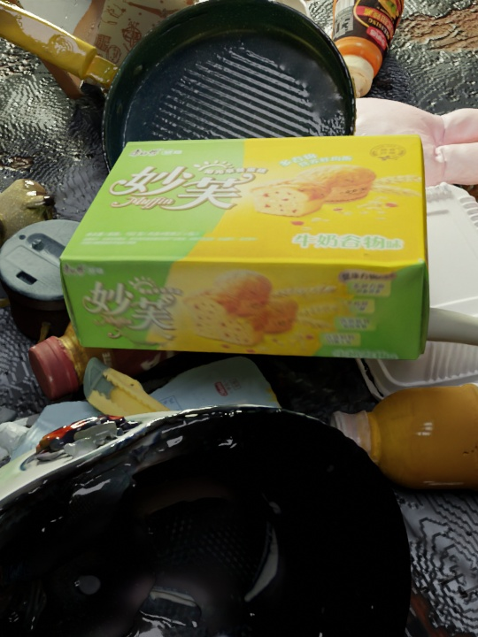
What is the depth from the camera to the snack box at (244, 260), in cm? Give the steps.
Edge pixels: (60, 257), (426, 255)
Real span parallel to the image plane ≈ 23.4 cm
Apparent span = √((426 − 60)² + (257 − 255)²) = 366 px
Focal length ≈ 810 px
Distance from the camera = focal length × real span ÷ apparent span = 810 × 23.4 ÷ 366 = 51.8 cm
